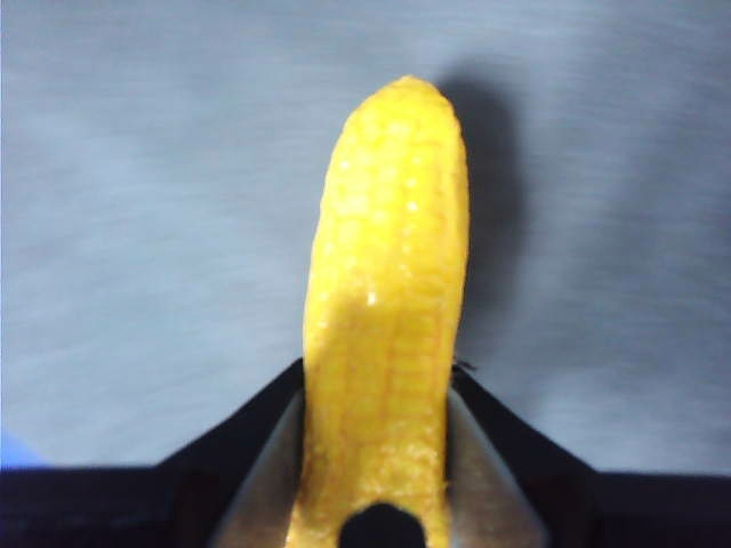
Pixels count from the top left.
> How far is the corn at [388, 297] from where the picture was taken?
about 10.0 cm
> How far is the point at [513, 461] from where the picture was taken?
about 8.5 cm
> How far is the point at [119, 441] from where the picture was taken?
about 17.9 cm
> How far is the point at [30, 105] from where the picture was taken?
about 16.9 cm
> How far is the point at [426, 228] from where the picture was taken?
about 10.1 cm
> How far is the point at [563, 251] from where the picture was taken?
about 13.8 cm
